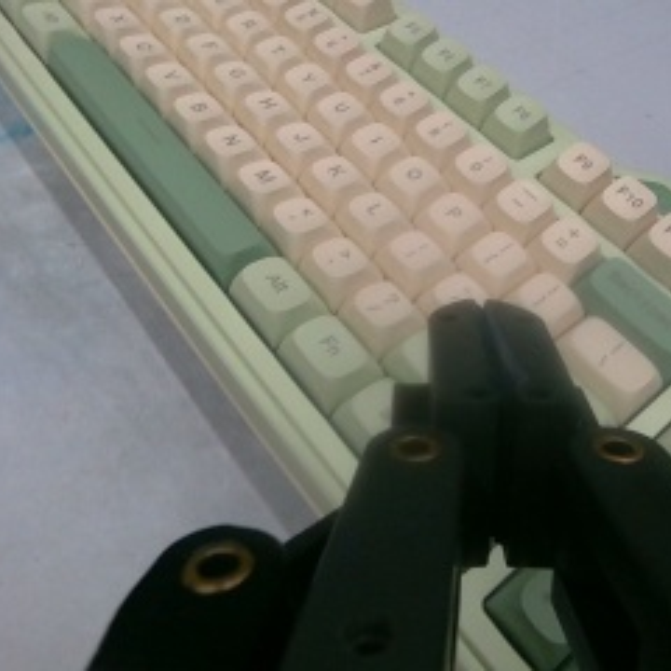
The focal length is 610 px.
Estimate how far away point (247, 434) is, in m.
0.163
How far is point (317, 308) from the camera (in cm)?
15.8
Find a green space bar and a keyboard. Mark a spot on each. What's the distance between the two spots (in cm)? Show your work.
Green space bar: at (202, 211), depth ≈ 16.9 cm
Keyboard: at (334, 183), depth ≈ 18.0 cm
Difference in the image plane ≈ 3.6 cm
Depth difference = 18.0 - 16.9 = 1.1 cm
Distance = √(difference in the image plane² + depth difference²) = √(3.6² + 1.1²) = 3.8 cm
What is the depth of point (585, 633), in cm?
6.9
